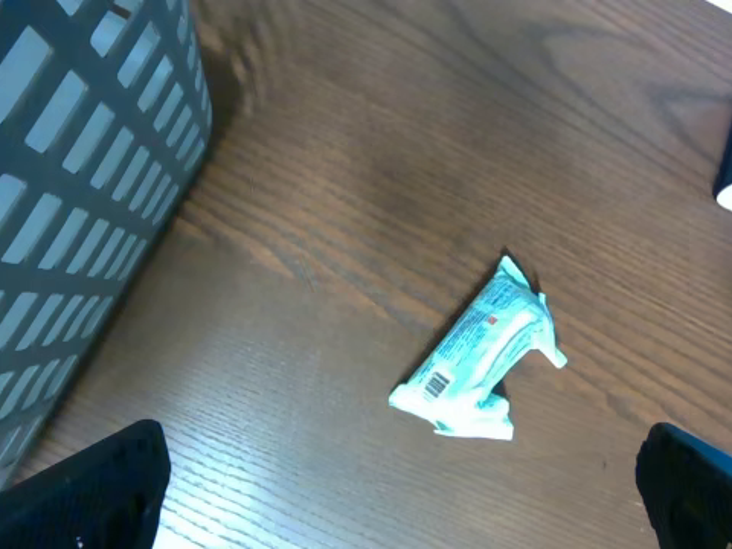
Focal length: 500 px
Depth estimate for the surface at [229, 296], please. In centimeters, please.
33.9 cm.
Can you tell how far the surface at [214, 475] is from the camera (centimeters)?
32.6 cm.
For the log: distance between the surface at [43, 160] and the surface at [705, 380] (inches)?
16.9 in.
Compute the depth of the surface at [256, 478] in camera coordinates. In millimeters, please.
327 mm.
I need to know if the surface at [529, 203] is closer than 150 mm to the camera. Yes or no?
No.
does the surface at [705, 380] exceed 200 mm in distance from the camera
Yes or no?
Yes.
